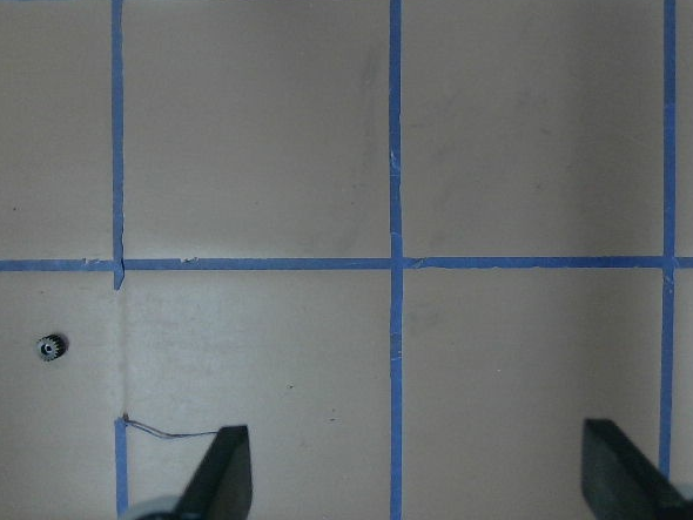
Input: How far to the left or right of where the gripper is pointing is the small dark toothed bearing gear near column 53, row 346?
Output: 0.293 m left
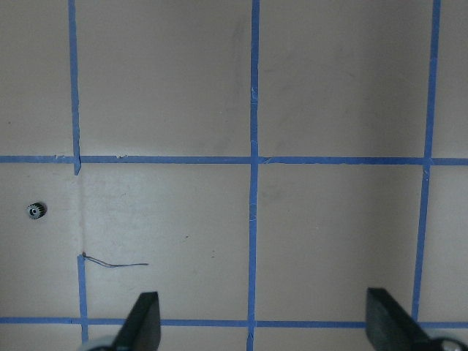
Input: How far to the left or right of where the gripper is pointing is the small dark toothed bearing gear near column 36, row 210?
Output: 0.290 m left
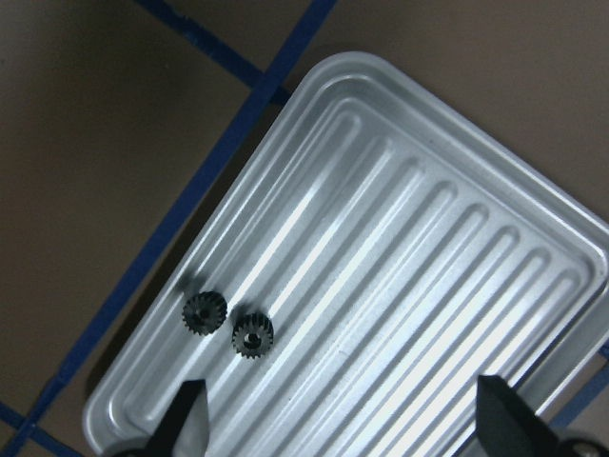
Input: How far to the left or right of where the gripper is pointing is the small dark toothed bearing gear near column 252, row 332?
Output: 0.040 m left
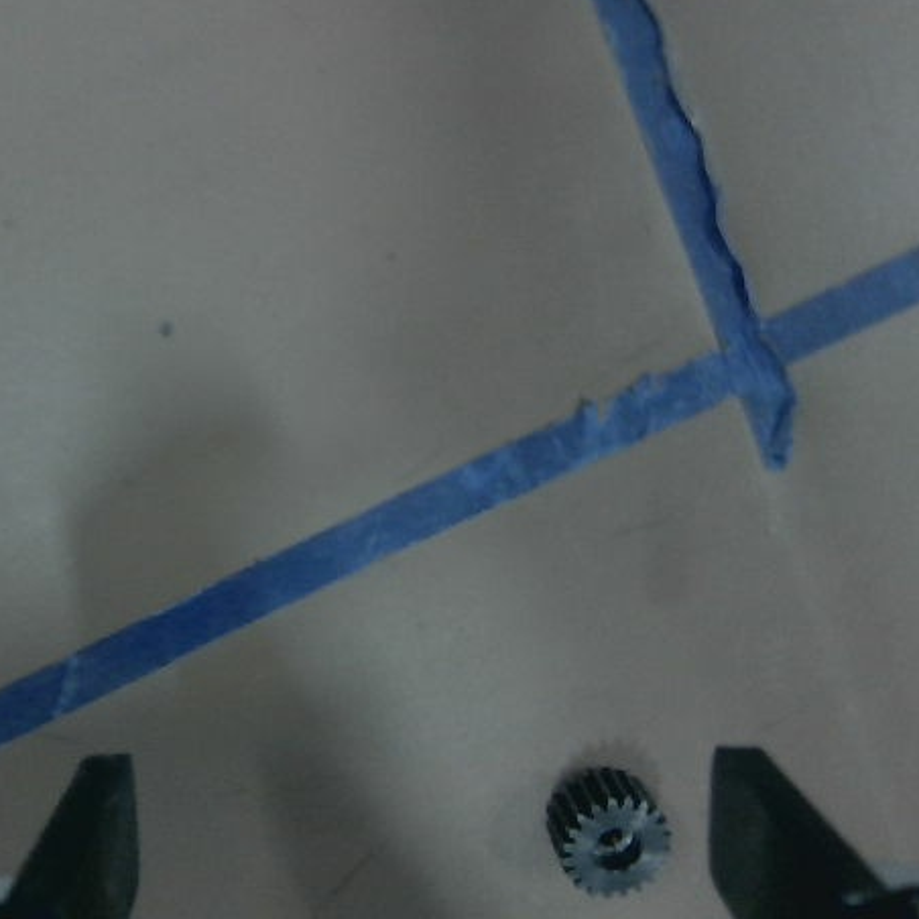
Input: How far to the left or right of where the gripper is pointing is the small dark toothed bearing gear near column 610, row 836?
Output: 0.039 m right
